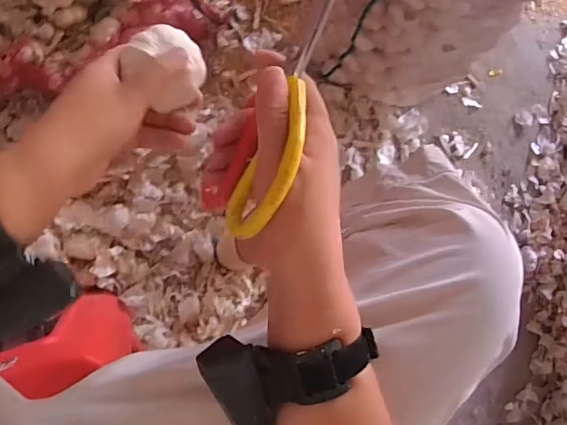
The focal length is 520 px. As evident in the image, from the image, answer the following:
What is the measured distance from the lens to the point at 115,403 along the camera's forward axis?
35.4cm

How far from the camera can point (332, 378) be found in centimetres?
29.9

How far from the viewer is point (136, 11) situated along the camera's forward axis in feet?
2.26

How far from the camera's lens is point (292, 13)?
2.783 feet

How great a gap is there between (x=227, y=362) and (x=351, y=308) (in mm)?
82

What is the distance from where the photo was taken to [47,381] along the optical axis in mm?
399

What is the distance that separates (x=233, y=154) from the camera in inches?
13.61

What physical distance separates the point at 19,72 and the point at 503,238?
634mm

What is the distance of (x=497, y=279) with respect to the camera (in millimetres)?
386

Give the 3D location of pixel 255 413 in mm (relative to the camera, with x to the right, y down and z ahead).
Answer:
(-13, 127, 311)

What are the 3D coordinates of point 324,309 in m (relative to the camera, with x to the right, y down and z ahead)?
(0.025, 0.056, 0.300)

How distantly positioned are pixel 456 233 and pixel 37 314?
310 mm

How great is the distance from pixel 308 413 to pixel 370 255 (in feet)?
0.51

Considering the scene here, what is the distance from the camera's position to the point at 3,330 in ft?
0.89

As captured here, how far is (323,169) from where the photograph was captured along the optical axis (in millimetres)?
314

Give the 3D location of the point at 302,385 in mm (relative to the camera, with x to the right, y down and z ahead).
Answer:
(15, 103, 300)
